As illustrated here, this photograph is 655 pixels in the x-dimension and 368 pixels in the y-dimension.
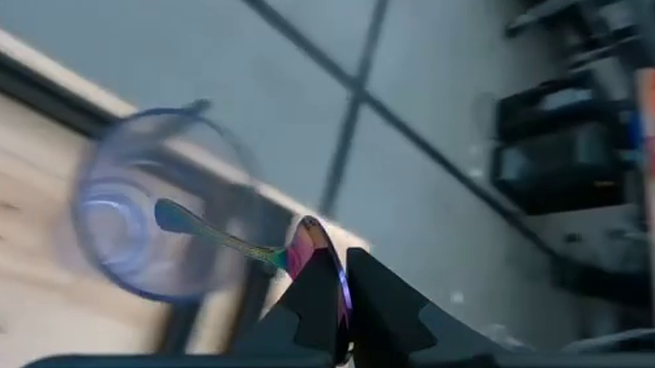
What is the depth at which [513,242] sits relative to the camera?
2.367 m

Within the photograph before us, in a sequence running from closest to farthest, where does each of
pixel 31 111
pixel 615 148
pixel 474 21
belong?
pixel 31 111
pixel 615 148
pixel 474 21

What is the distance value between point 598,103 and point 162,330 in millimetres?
2566

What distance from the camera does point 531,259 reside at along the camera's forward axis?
246.3 centimetres

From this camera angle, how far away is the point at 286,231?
0.392 meters

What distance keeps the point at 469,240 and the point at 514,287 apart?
448 mm

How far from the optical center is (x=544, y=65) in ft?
10.533

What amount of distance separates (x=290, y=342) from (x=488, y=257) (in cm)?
229.2

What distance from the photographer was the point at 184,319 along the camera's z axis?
1.010 feet

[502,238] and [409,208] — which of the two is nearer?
[409,208]

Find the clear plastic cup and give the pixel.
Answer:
[150, 202]

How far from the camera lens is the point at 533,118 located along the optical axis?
239.7cm

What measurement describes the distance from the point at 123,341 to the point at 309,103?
1397mm

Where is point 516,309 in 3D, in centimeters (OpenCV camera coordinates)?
(98.4, 66.0, 223.8)

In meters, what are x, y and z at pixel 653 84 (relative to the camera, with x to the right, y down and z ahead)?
(1.691, -0.518, 2.279)

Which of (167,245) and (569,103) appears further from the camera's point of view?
(569,103)

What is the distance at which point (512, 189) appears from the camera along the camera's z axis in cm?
236.2

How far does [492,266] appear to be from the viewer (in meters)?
2.180
